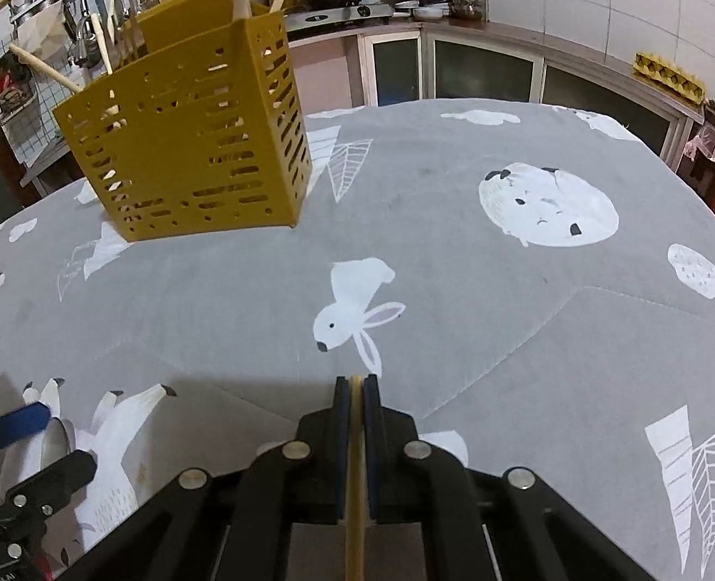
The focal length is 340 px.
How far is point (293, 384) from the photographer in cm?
13.6

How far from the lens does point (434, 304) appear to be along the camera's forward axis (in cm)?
15.5

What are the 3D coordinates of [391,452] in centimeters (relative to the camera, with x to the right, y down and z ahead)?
(0.9, 4.2, 8.0)

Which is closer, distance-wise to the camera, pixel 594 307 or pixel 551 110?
pixel 594 307

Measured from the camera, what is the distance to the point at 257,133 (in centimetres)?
15.9

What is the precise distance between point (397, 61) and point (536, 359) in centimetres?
136.7

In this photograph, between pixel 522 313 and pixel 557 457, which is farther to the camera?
pixel 522 313

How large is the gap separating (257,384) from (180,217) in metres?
0.136

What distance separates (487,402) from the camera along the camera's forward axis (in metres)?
0.122

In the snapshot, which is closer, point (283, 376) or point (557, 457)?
point (557, 457)

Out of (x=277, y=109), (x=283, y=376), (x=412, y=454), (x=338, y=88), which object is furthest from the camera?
(x=338, y=88)

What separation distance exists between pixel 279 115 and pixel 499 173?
6.11 inches

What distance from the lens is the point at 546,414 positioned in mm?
114

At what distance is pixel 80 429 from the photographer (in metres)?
0.122

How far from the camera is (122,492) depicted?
4.05 inches

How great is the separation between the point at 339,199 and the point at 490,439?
0.545 feet

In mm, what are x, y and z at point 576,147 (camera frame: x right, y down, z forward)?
(207, -137, 247)

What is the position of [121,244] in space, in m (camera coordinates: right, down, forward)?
(-0.186, -0.037, 0.216)

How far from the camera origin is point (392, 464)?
0.076 m

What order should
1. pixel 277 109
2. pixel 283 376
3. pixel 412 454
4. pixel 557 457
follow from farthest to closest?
pixel 277 109 > pixel 283 376 > pixel 557 457 > pixel 412 454

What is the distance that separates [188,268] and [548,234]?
0.219 m

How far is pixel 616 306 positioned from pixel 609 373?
0.140ft

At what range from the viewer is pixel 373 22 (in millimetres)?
990
